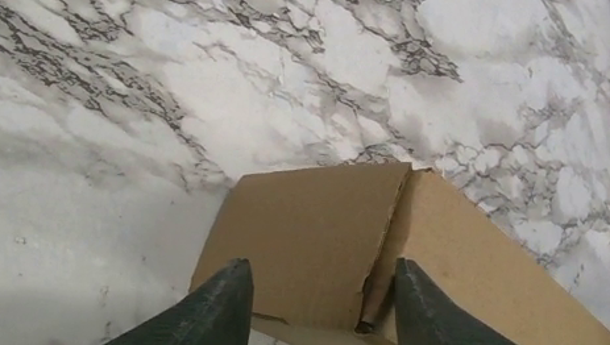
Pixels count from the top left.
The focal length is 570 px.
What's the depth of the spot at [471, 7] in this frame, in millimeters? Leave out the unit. 384
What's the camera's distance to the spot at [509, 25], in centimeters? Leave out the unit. 41.9
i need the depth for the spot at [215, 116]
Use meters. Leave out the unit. 0.234
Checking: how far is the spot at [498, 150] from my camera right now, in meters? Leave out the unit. 0.384
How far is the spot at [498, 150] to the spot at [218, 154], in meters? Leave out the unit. 0.226
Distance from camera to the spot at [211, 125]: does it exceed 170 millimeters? yes
